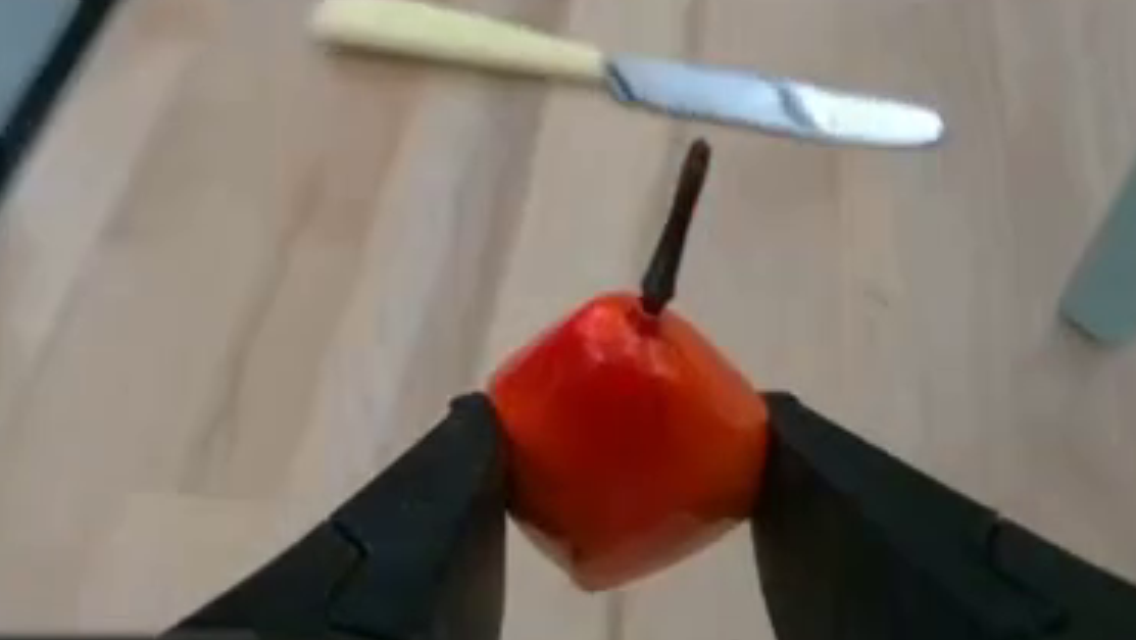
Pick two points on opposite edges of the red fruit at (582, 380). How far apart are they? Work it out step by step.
Actual span: about 2.2 cm
Edges: (495, 400), (719, 350)
Apparent span = sqrt((719 - 495)^2 + (400 - 350)^2) = 230 px
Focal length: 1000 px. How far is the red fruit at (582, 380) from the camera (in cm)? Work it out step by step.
Distance from the camera = focal length * actual span / apparent span = 1000 * 2.2 / 230 = 9.6 cm
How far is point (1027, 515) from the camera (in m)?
0.23
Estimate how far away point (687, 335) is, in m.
0.10
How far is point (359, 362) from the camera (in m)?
0.28
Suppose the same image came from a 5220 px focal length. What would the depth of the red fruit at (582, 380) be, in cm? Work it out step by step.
Distance from the camera = focal length * actual span / apparent span = 5220 * 2.2 / 230 = 49.9 cm
